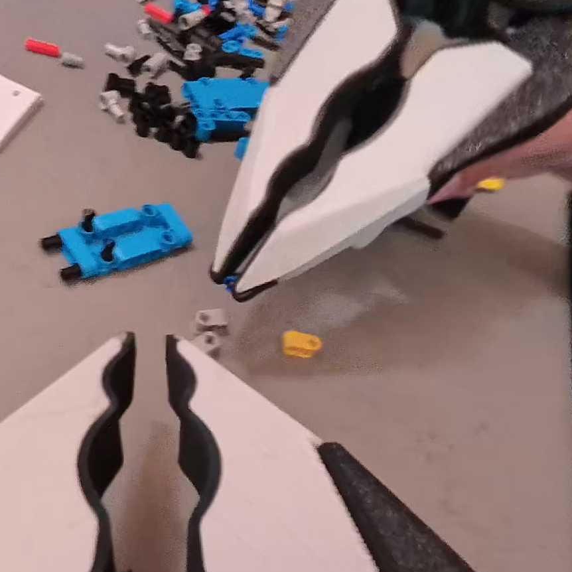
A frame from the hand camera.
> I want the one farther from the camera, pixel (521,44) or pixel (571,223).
Pixel (571,223)
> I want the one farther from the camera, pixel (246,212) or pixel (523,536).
Pixel (523,536)
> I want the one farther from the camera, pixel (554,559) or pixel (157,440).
Pixel (554,559)
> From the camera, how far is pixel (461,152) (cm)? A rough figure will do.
18 centimetres
